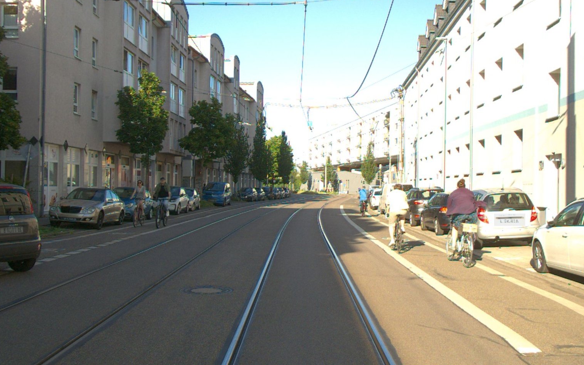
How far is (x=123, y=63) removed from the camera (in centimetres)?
3508

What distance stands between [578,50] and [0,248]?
1698 centimetres

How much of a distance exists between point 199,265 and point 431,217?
13.5 metres

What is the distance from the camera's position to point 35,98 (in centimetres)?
2698

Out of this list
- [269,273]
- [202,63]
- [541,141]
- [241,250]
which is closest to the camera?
[269,273]

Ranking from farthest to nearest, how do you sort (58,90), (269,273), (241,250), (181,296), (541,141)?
(58,90) > (541,141) > (241,250) > (269,273) > (181,296)

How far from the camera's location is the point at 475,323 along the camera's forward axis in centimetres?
726

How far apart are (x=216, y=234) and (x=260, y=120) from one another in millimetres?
58670

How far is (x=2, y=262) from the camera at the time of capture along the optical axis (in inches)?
375

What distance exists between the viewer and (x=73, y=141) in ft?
101

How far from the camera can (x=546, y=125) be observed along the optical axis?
70.9 feet

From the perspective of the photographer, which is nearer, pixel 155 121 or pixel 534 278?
pixel 534 278

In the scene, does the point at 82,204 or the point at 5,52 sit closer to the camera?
the point at 82,204

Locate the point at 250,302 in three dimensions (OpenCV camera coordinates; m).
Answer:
(-0.56, 1.53, 8.29)

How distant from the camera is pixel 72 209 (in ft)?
72.8

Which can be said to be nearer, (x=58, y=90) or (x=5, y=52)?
(x=5, y=52)

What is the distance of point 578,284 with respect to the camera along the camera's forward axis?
34.7 ft

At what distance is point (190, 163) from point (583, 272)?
1886 inches

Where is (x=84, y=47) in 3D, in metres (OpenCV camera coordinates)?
(-10.68, -6.64, 31.97)

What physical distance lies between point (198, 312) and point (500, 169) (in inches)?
874

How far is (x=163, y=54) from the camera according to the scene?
46172 millimetres

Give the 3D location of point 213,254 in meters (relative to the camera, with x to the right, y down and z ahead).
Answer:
(-1.74, 1.54, 13.82)

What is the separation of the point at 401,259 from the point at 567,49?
10.5 metres
